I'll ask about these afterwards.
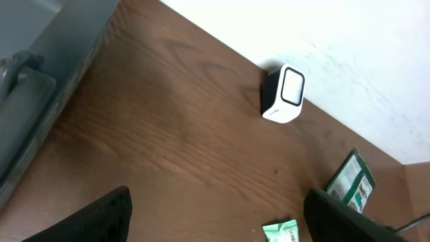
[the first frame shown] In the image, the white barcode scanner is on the right.
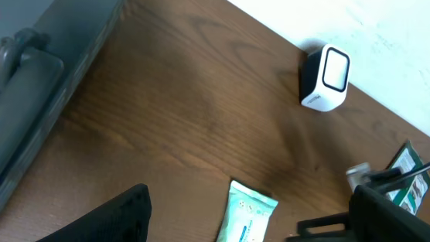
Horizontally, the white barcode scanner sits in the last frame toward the right.
